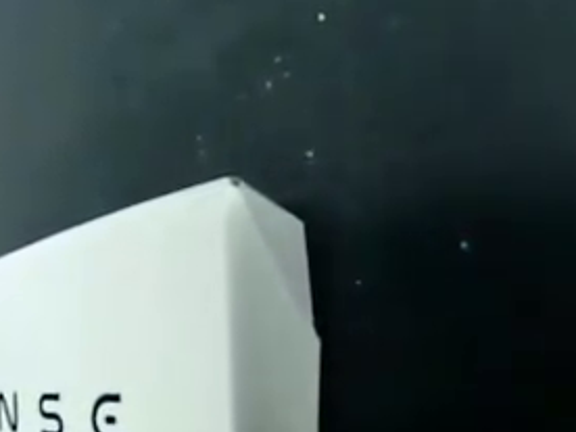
Q: depth of point (345, 44)
Roughly is fine. Spell it out.
A: fifteen centimetres
Q: How far does point (535, 113) lie from the point of view of this shot? Roughly is fine. Spell it out.
A: twelve centimetres
Q: What's the straight distance from point (443, 299) over to point (253, 291)? Roughly is fine. Spell it out.
A: six centimetres
Q: Could you check if point (253, 291) is closer to the camera than 16 centimetres?
A: yes
Q: From the camera, how far is point (514, 44)? Roughly is fine. Spell it out.
A: thirteen centimetres
Q: Where along the depth axis is point (430, 382), counting from the camera? Roughly is fine. Spell it out.
A: eleven centimetres
